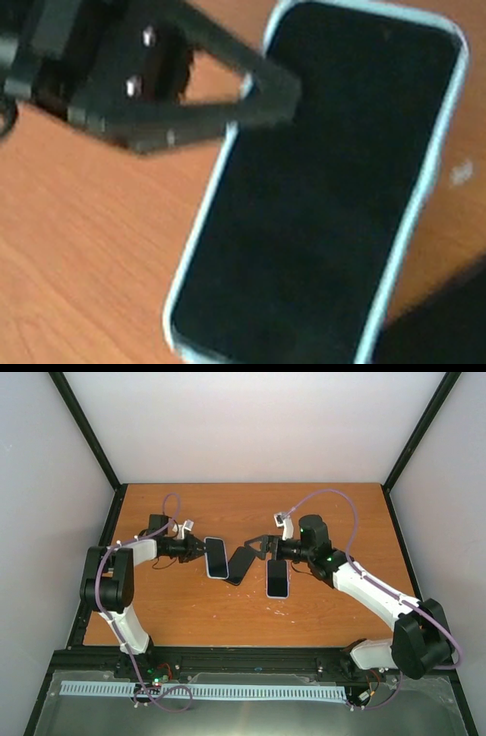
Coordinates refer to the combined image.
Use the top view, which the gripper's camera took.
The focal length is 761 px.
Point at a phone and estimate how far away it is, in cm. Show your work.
Position in the image: (314, 200)
Opposite edges: (217, 161), (413, 231)
Size in the image = sqrt((413 - 217)**2 + (231 - 161)**2) = 208 px
True size ~ 7.6 cm
Depth = focal length * true size / size in the image = 761 * 7.6 / 208 = 27.8 cm
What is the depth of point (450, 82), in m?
0.273
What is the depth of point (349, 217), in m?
0.275
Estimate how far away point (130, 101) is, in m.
0.297
